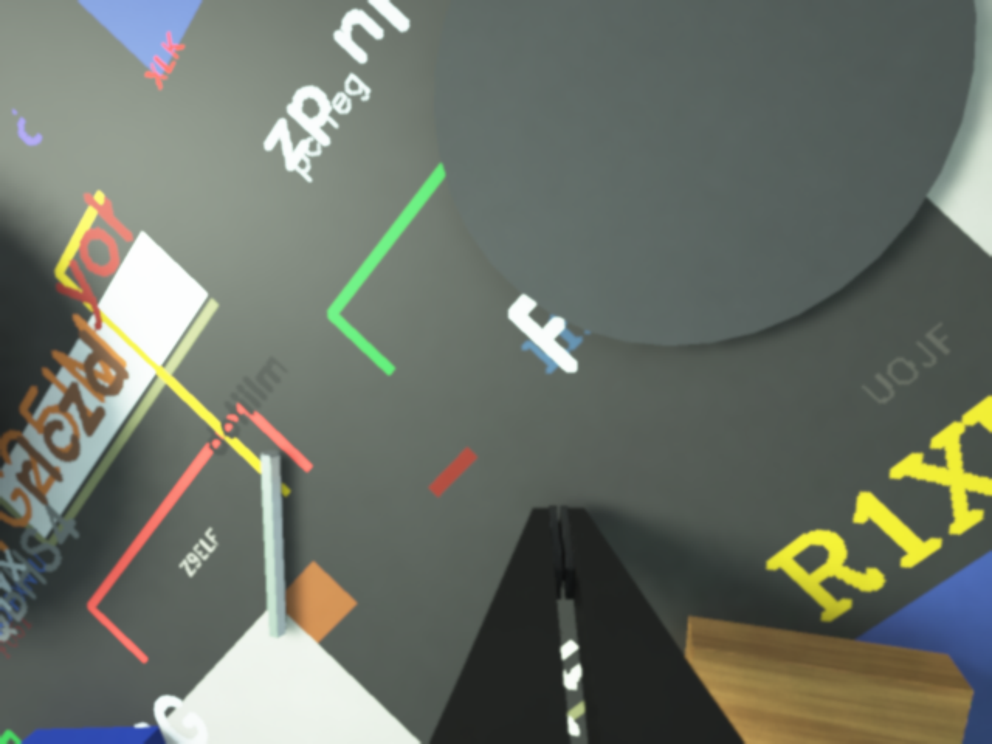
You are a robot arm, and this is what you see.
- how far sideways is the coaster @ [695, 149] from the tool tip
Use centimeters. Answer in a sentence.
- With respect to the gripper tips, the lateral displacement of the coaster @ [695, 149] is 2.4 centimeters right.
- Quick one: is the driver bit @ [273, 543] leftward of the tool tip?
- yes
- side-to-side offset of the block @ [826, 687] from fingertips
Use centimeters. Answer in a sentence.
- The off-center distance of the block @ [826, 687] from the gripper centerline is 5.5 centimeters right.
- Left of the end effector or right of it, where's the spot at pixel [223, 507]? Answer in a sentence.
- To center on the spot at pixel [223, 507], the arm must translate left.
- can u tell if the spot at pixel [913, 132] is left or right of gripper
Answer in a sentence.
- From the hand's current position, the spot at pixel [913, 132] is to the right.
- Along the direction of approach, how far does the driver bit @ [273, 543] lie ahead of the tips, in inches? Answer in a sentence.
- The approach depth from the fingertips to the driver bit @ [273, 543] is about 0.4 inches.
